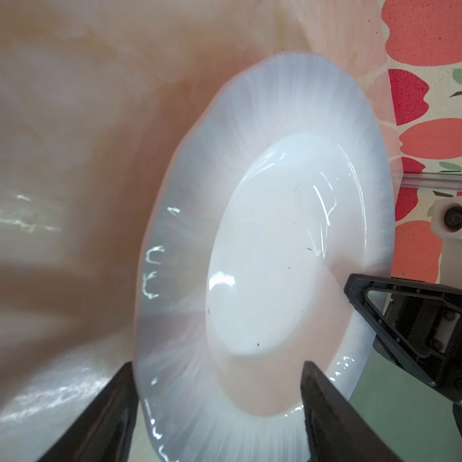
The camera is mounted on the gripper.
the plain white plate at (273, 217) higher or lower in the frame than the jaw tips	higher
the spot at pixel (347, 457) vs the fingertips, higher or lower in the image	lower
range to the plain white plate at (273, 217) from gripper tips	9 centimeters
